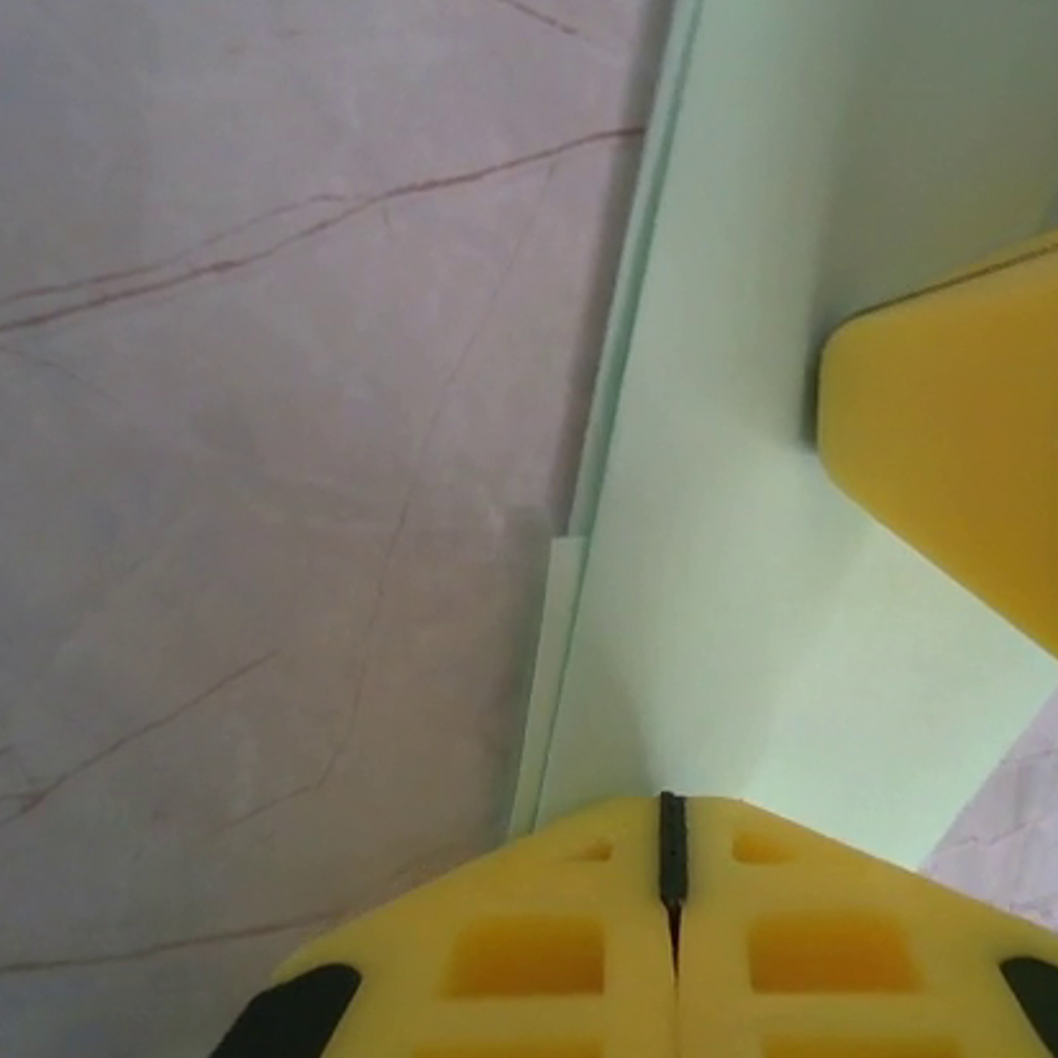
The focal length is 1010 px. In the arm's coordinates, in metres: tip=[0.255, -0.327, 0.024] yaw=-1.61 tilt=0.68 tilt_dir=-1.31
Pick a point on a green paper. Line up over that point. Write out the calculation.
Green paper: at (913, 137)
Where the gripper would land: (635, 821)
Offset right in the picture ≈ 0.032 m
Offset up in the picture ≈ 0.064 m
Picture right, in the arm's axes = (cos(yaw), sin(yaw)) = (cos(-1.61), sin(-1.61)) = (-0.039, -0.999)
Picture up, in the arm's axes = (-sin(yaw), cos(yaw)) = (0.999, -0.039)
Move = offset right × picture right + offset up × picture up = 0.032 × (-0.039, -0.999) + 0.064 × (0.999, -0.039) = (0.063, -0.034) m
Target = tip + move = (0.255, -0.327) + (0.063, -0.034) = (0.318, -0.361) m
Length of the move = √(0.063² + (-0.034)²) = 0.072 m
Lined up before the move (within 0.02 m)? 0.072 ≥ 0.02, so no
